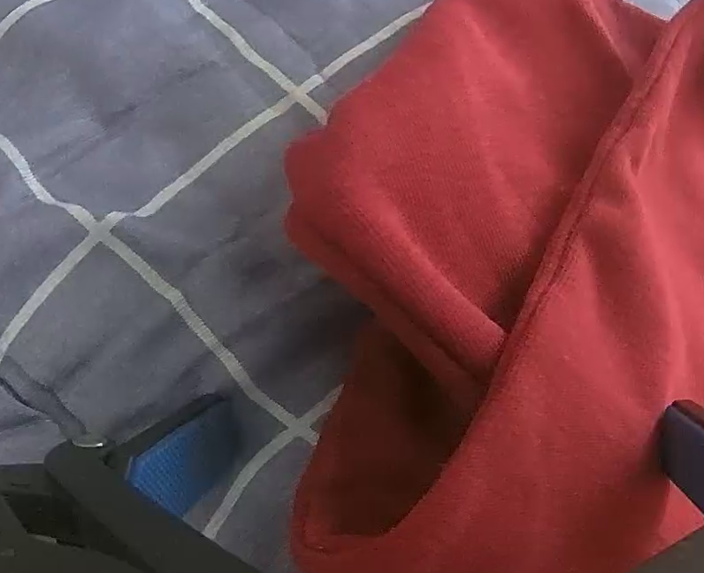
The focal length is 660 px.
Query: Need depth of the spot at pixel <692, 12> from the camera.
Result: roughly 18.9 centimetres
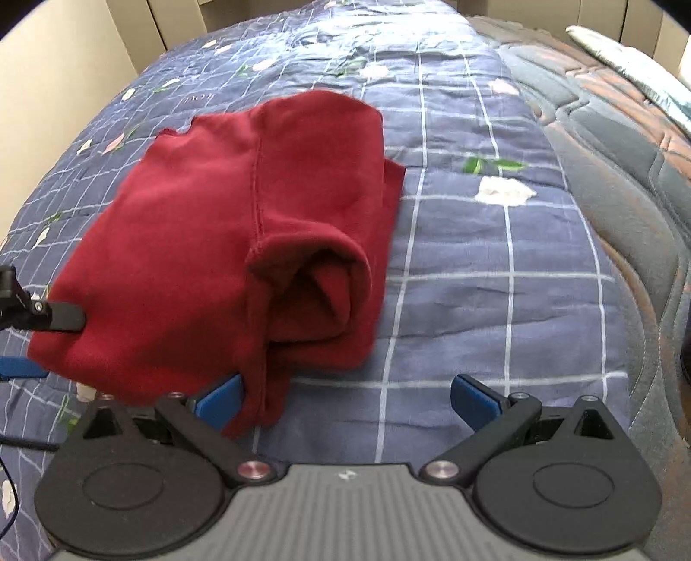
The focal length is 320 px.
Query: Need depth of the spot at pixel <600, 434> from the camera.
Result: roughly 6.4 centimetres
